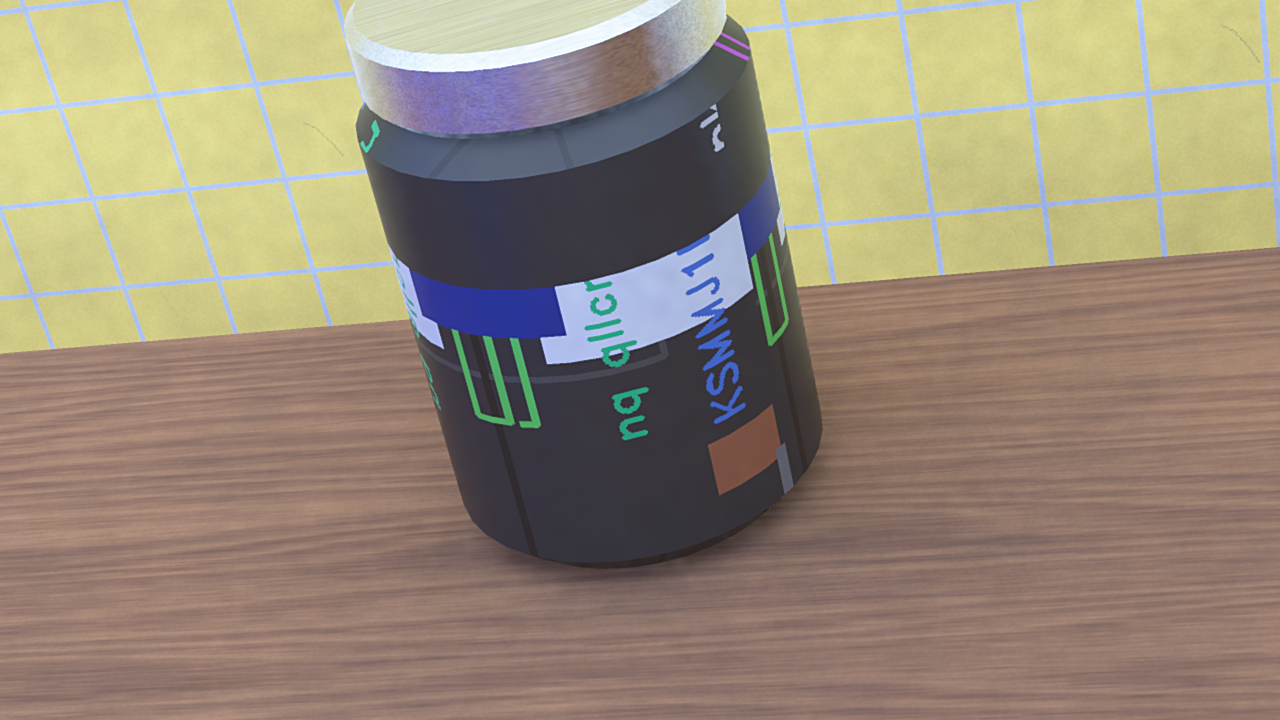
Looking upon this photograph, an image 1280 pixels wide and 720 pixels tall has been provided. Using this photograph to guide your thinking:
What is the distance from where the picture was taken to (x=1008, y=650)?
1.283 ft

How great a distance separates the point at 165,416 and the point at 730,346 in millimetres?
153

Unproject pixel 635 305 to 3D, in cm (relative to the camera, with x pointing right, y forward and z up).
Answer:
(-0.1, 39.8, 0.9)

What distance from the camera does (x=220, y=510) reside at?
475 mm

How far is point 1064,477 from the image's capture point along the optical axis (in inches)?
16.84

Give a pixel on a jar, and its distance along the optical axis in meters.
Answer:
(590, 266), 0.393 meters

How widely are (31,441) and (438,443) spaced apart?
9.5 centimetres

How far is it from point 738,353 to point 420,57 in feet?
0.24

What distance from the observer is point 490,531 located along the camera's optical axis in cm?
43.6

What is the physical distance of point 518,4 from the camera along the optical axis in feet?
1.29

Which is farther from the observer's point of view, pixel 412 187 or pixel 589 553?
pixel 589 553

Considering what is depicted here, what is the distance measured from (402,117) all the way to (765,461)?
3.49 inches

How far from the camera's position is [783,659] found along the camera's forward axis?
400 millimetres

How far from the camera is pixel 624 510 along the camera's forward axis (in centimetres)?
41.7

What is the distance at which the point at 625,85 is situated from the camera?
38.3cm

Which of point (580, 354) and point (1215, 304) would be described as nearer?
point (580, 354)

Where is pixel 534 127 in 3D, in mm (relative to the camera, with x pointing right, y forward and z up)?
(-17, 383, 37)

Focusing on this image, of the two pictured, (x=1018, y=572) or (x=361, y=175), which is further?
(x=361, y=175)
